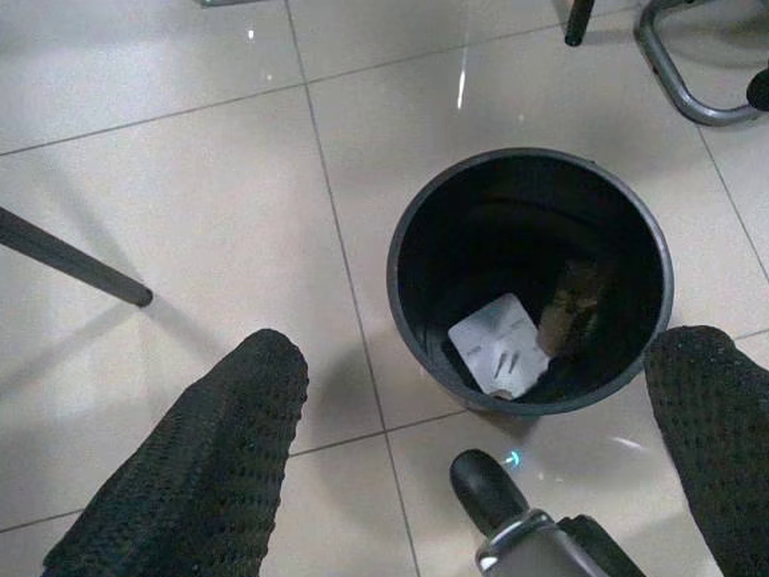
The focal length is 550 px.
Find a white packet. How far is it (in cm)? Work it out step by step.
Location: (501, 344)
Endpoints: (478, 309), (528, 391)
Span in the image = sqrt((528 - 478)^2 + (391 - 309)^2) = 96 px
Actual span: about 12.0 cm
Distance from the camera = focal length * actual span / span in the image = 550 * 12.0 / 96 = 68.8 cm
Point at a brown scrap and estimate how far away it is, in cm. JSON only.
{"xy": [573, 300], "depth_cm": 59.7}
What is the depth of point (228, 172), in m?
0.783
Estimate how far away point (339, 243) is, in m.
0.751
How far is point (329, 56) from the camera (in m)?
0.840
